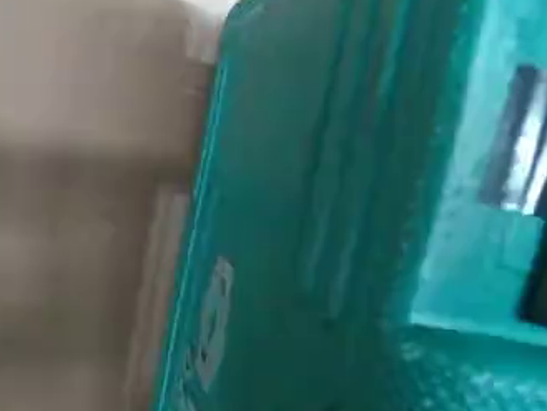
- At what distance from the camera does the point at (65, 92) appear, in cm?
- 28.1 cm
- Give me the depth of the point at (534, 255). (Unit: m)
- 0.101 m
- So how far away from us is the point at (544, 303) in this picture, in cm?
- 10.1 cm
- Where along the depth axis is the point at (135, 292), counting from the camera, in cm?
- 33.2 cm
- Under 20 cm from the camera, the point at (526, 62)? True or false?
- true
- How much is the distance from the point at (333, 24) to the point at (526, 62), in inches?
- 2.4 in
